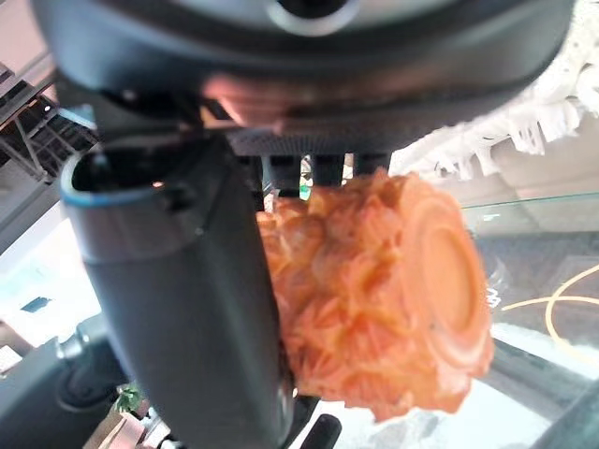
**Question:** Say the depth of the surface at (x=477, y=354).
[a] 12 centimetres
[b] 8 centimetres
[c] 3 centimetres
[d] 5 centimetres
**Answer:** b

**Question:** Say the depth of the surface at (x=84, y=394).
[a] 11 centimetres
[b] 16 centimetres
**Answer:** a

**Question:** Say the depth of the surface at (x=329, y=338).
[a] 2 centimetres
[b] 4 centimetres
[c] 7 centimetres
[d] 1 centimetre
**Answer:** c

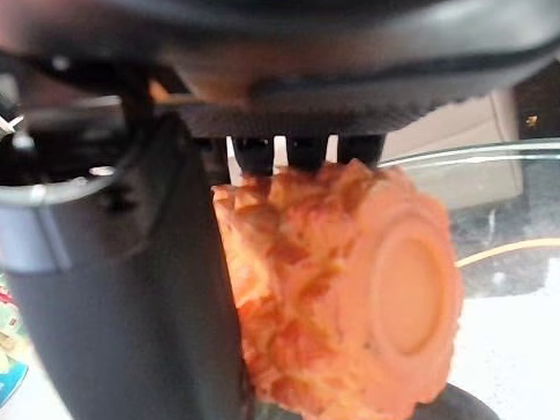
**Question:** Say the depth of the surface at (x=465, y=324).
[a] 32 centimetres
[b] 16 centimetres
[c] 8 centimetres
[d] 4 centimetres
**Answer:** b

**Question:** Say the depth of the surface at (x=370, y=385).
[a] 15 centimetres
[b] 9 centimetres
**Answer:** b

**Question:** Say the depth of the surface at (x=278, y=165).
[a] 6 centimetres
[b] 3 centimetres
[c] 12 centimetres
[d] 2 centimetres
**Answer:** c

